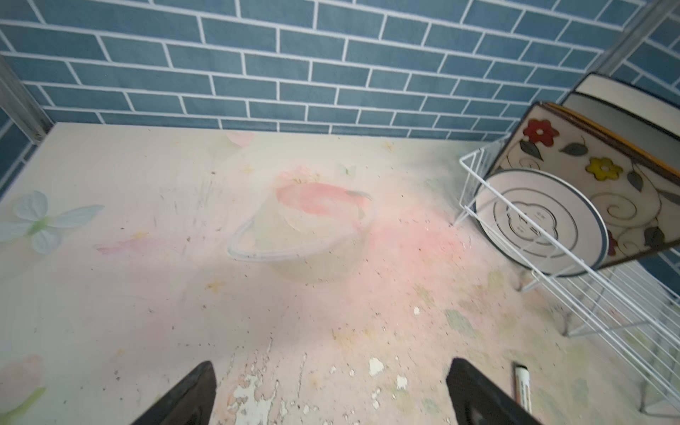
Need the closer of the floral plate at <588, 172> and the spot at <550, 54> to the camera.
the floral plate at <588, 172>
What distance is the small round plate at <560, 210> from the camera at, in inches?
12.7 inches
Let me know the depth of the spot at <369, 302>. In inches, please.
13.6 inches
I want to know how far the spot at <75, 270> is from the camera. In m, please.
0.302 metres
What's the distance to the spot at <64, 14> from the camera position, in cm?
35.5 centimetres
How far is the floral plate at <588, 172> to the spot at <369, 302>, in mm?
327 millimetres
